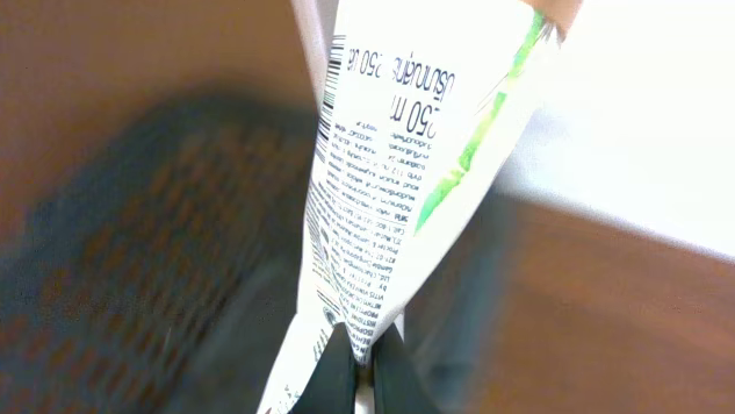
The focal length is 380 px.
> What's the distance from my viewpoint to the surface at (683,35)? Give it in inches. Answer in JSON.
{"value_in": 14.4}
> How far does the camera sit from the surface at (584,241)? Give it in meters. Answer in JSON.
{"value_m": 0.512}
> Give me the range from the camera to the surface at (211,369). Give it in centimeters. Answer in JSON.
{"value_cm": 39.1}
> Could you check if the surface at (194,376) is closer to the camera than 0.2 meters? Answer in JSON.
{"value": false}
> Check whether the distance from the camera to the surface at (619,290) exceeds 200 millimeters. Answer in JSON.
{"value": true}
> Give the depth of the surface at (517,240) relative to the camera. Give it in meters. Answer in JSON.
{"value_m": 0.519}
